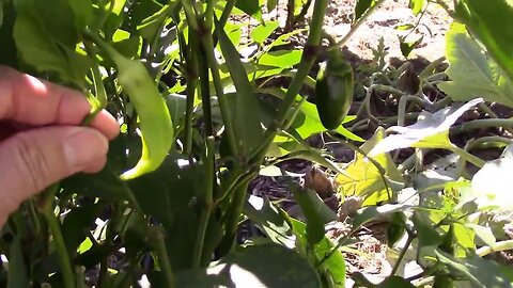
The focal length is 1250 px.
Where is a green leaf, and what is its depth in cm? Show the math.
Pixel: (242, 100)
Opposite edges: (222, 30), (252, 152)
Apparent size = √((252 − 222)² + (152 − 30)²) = 126 px
Actual size ≈ 5.9 cm
Depth = focal length × actual size ÷ apparent size = 1250 × 5.9 ÷ 126 = 58.5 cm
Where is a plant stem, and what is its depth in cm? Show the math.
Pixel: (219, 91)
Opposite edges: (205, 32), (236, 155)
Apparent size = √((236 − 205)² + (155 − 32)²) = 127 px
Actual size ≈ 6.0 cm
Depth = focal length × actual size ÷ apparent size = 1250 × 6.0 ÷ 127 = 59.1 cm
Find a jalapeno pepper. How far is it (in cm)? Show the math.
Pixel: (144, 110)
Opposite edges: (97, 37), (159, 165)
Apparent size = √((159 − 97)² + (165 − 37)²) = 142 px
Actual size ≈ 5.6 cm
Depth = focal length × actual size ÷ apparent size = 1250 × 5.6 ÷ 142 = 49.3 cm
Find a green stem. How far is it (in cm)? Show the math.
Pixel: (205, 202)
Opposite edges: (197, 267), (213, 137)
Apparent size = √((213 − 197)² + (267 − 137)²) = 131 px
Actual size ≈ 6.3 cm
Depth = focal length × actual size ÷ apparent size = 1250 × 6.3 ÷ 131 = 60.1 cm
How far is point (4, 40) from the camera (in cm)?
55.9
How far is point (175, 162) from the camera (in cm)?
63.2
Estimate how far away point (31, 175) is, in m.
0.526
